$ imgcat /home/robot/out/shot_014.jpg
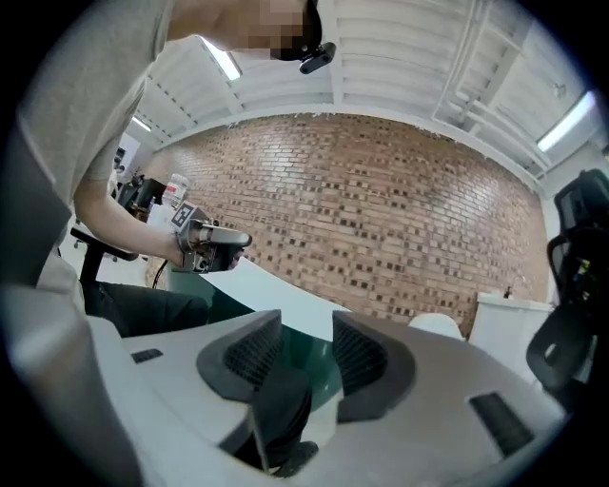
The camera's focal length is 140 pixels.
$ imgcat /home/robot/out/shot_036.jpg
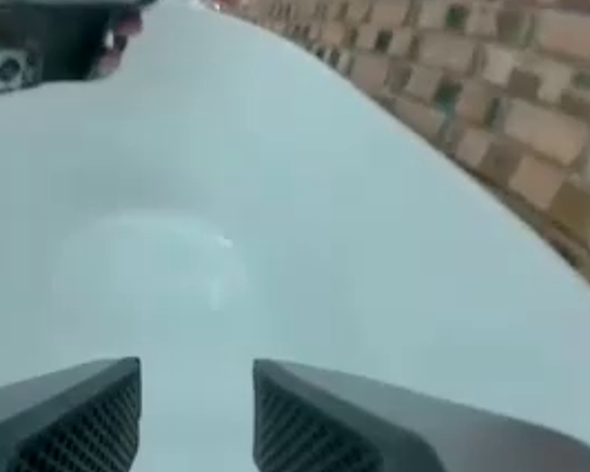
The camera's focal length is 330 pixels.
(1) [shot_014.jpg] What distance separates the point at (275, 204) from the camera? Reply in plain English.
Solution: The z-distance from the camera to the point at (275, 204) is 1.26 metres.
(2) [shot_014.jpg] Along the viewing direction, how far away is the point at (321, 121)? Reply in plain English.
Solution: Along the camera's viewing axis, the point at (321, 121) is 1.36 metres out.
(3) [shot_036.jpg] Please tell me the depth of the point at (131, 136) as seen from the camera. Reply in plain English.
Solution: From where the picture was taken, the point at (131, 136) is about 0.70 metres away.
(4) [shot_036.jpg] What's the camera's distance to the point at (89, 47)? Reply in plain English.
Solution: Relative to the camera, the point at (89, 47) sits at a depth of 0.17 metres.
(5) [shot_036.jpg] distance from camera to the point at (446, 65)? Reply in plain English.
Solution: In camera coordinates, the point at (446, 65) has a depth of 0.48 metres.
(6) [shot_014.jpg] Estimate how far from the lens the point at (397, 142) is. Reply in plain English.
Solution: From the lens, the point at (397, 142) is about 1.11 metres away.
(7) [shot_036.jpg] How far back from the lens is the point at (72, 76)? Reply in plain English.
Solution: The point at (72, 76) appears at a camera distance of 0.18 metres.
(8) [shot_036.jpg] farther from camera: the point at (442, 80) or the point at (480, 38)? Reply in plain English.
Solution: Of the point at (442, 80) and the point at (480, 38), the one sitting further away is the point at (442, 80).
